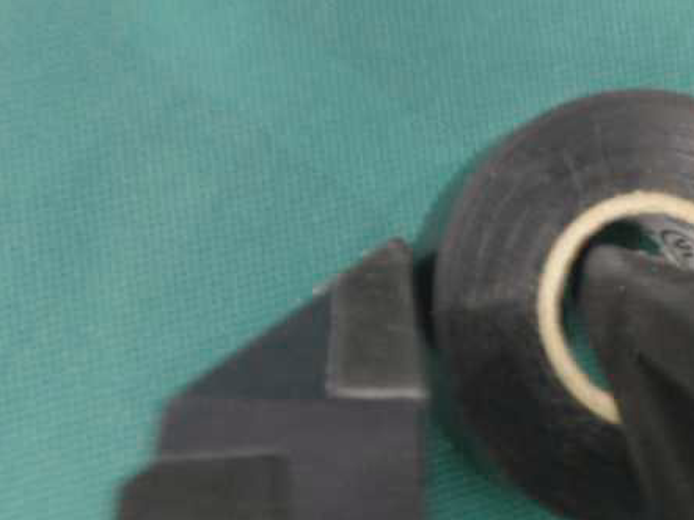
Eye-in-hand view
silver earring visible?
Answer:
No.
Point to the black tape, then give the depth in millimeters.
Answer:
(501, 335), 160 mm
